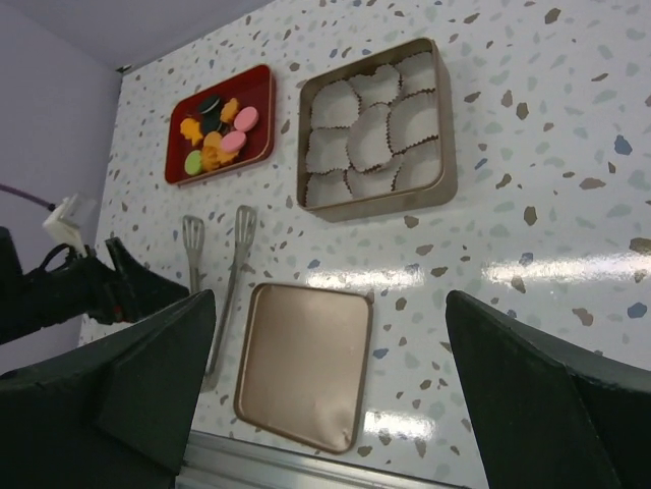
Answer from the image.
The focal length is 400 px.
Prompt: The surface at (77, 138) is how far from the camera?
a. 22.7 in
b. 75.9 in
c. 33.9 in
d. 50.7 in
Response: c.

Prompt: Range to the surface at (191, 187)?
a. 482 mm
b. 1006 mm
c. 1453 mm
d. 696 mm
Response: d.

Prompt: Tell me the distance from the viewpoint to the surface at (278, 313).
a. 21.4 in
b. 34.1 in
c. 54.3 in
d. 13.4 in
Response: a.

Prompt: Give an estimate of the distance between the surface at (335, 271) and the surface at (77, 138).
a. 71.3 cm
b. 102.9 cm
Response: a.

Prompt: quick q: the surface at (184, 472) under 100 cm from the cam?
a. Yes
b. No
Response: a.

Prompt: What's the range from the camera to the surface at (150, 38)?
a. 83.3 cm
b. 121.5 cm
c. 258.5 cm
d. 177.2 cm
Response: a.

